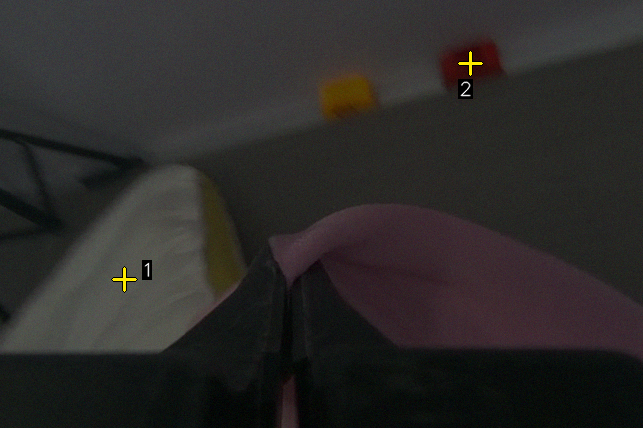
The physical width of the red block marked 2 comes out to 4 cm.
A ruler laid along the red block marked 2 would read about 6 cm.
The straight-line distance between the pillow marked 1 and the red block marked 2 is 43 cm.
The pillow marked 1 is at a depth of 57 cm.
